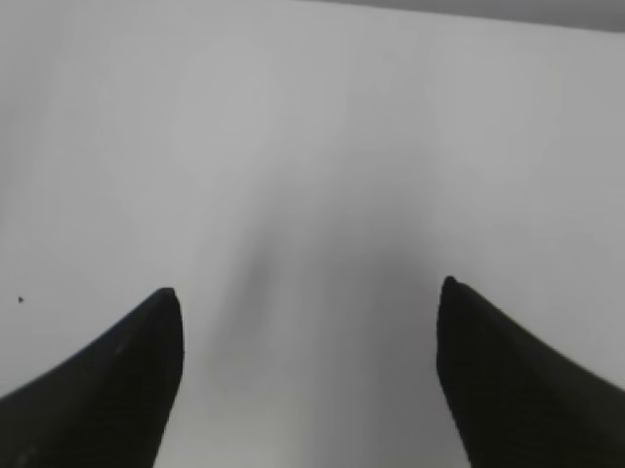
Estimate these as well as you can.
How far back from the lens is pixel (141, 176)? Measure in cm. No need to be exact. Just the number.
23

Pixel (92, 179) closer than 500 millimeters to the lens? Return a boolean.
True

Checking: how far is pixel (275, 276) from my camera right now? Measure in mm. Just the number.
207

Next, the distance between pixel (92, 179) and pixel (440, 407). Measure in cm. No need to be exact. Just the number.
18

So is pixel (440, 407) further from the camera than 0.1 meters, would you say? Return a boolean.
True

